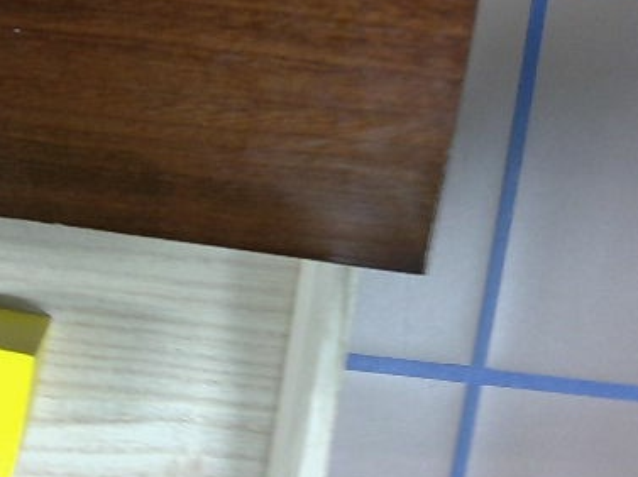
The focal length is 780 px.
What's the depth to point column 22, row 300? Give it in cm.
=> Looks like 29.7 cm.
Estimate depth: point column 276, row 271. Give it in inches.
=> About 12.6 in.
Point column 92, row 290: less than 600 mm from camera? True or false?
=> True
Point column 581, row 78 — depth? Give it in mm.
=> Depth: 476 mm.
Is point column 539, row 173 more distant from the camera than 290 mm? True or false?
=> True
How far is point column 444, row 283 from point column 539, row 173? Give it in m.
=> Estimated: 0.086 m.
